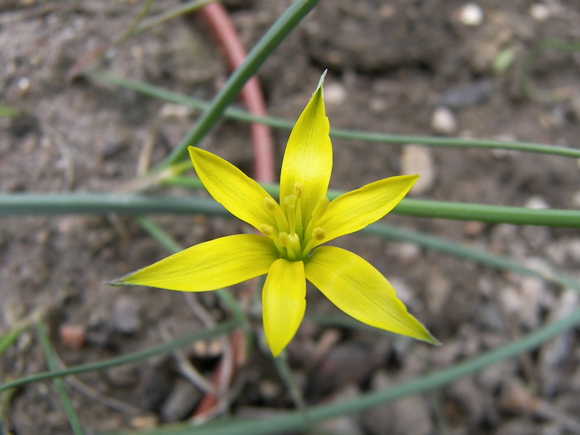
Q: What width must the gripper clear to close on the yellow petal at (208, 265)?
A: About 3mm.
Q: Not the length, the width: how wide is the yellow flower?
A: About 24mm.
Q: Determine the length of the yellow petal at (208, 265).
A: About 12mm.
